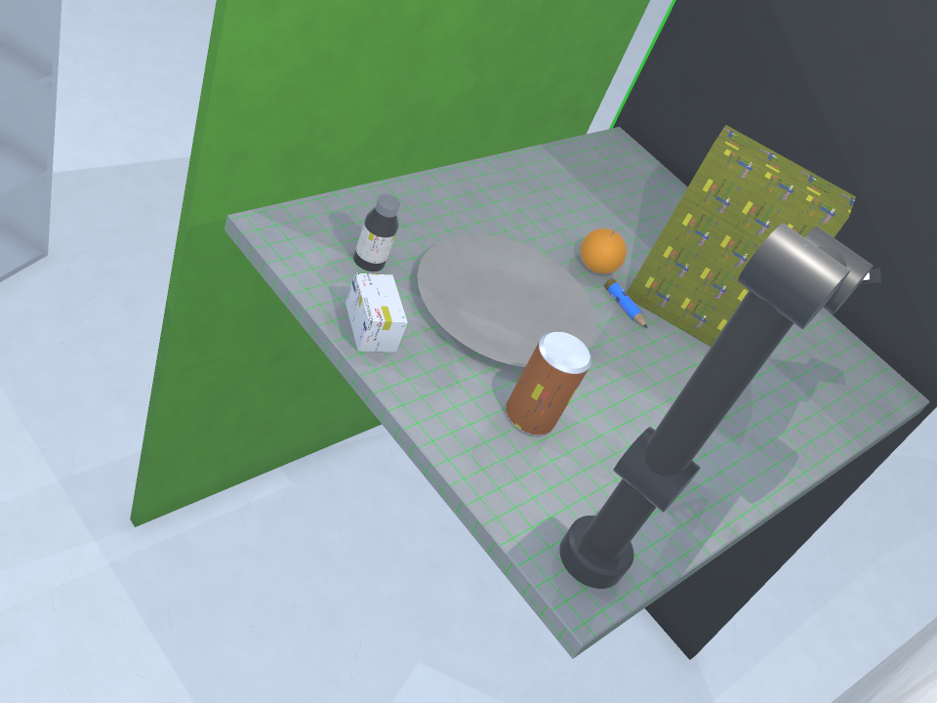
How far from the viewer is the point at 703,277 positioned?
1.431 metres

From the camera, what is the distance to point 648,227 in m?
1.655

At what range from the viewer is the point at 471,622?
2.009 meters

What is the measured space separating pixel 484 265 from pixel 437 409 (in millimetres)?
293

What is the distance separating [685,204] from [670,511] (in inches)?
16.59

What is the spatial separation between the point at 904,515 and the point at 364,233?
191.6 cm

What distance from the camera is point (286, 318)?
1.741 m

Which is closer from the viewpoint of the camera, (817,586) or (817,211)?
(817,211)

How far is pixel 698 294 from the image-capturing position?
1449 mm

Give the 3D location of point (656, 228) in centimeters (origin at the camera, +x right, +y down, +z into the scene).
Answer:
(30.5, -19.9, 166.0)

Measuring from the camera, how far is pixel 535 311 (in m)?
1.407

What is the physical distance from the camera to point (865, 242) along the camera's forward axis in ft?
5.170

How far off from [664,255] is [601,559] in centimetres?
51.0

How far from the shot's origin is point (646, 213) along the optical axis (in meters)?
1.683

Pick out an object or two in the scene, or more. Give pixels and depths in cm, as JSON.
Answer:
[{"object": "box", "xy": [376, 312], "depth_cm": 122.8}, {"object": "plate", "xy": [502, 296], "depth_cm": 140.7}]

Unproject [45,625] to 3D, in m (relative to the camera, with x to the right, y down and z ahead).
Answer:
(-0.718, 0.465, 1.735)

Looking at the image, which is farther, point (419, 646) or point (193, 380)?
point (419, 646)

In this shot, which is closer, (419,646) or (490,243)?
(490,243)
